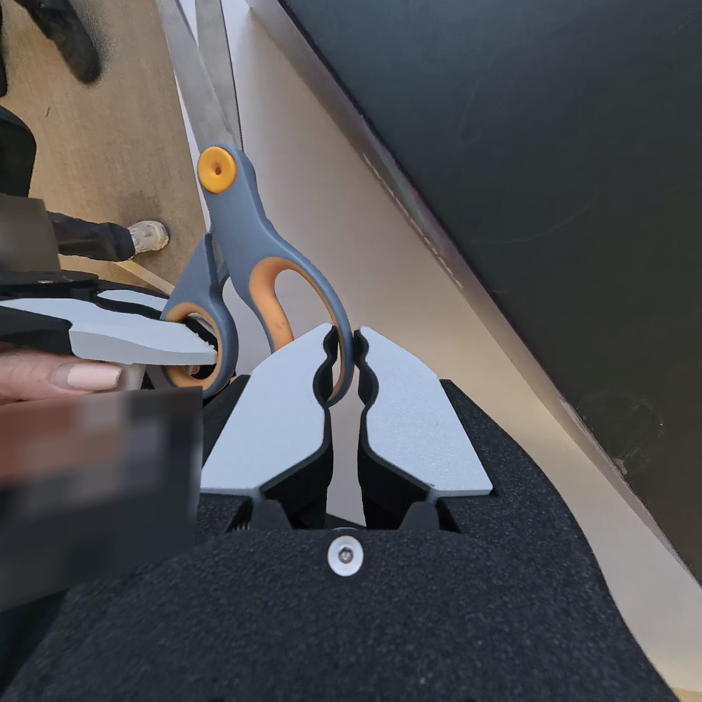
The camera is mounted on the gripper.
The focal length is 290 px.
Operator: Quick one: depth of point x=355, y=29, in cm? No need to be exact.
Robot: 11 cm
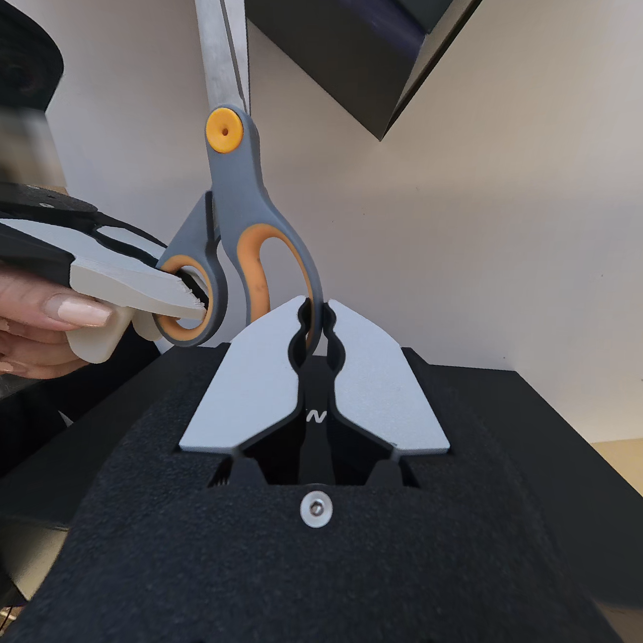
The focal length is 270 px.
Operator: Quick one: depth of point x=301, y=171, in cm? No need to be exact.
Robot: 32 cm
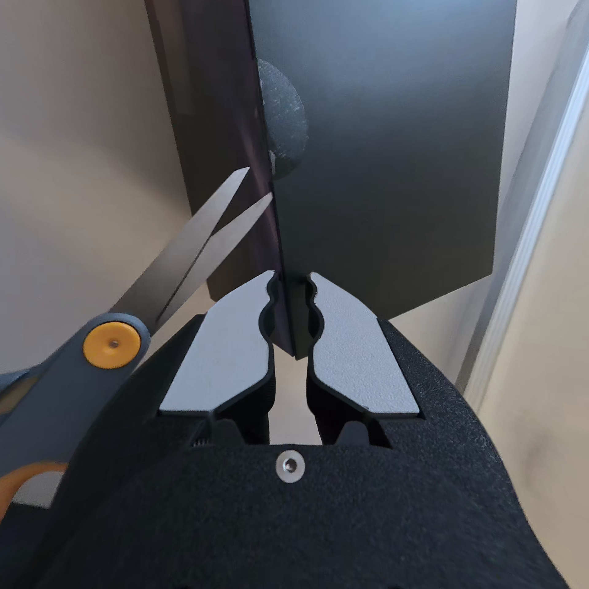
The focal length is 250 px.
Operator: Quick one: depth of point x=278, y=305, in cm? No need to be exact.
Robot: 15 cm
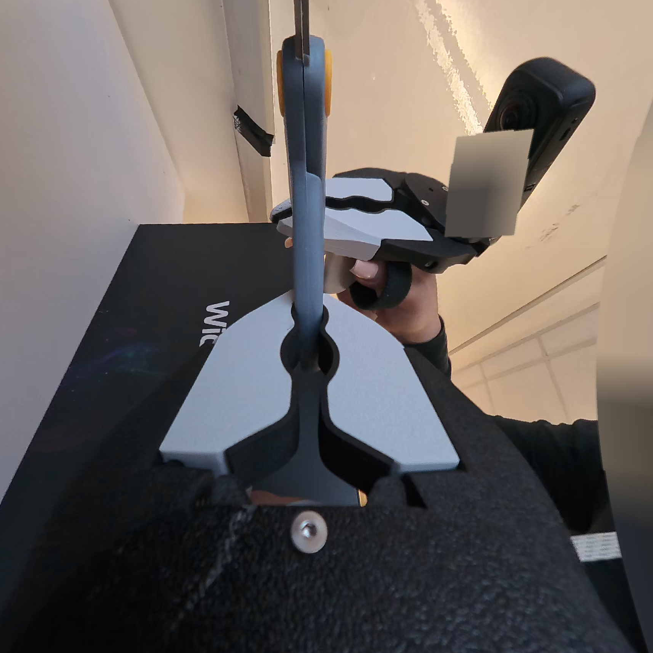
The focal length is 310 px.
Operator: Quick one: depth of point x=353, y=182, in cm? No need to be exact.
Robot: 20 cm
